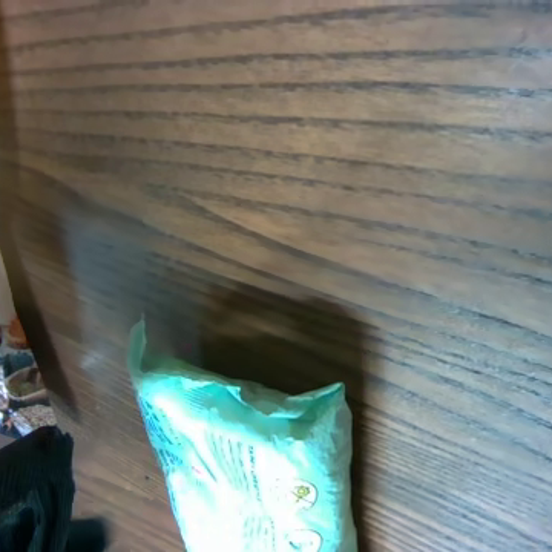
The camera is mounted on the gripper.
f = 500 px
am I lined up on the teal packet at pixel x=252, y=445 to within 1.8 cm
No.
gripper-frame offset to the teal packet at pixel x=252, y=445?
Left by 2.2 cm, down by 2.5 cm and forward by 2.9 cm.
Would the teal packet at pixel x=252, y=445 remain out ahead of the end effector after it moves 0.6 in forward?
Yes.
